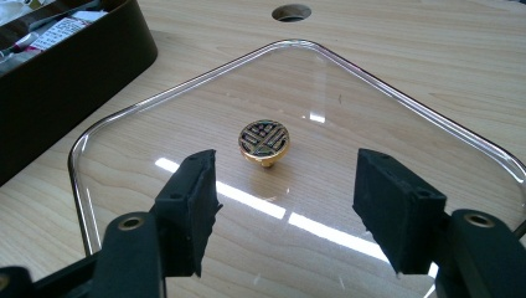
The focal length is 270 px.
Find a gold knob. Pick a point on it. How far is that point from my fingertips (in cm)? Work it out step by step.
Where the fingertips would meet: pixel (283, 164), depth ≈ 11.2 cm
Gold knob: pixel (264, 140), depth ≈ 17.1 cm
Forward = object depth − fingertip depth = 17.1 − 11.2 = 5.9 cm
Right of the fingertips ≈ -0.7 cm
Down from the fingertips ≈ -1.2 cm
Straight-line distance = √(forward² + right² + down²) = √(5.9² + (-0.7)² + (-1.2)²) = 6.1 cm
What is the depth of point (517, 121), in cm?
19.7
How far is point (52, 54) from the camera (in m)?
0.208
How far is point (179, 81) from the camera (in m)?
0.271
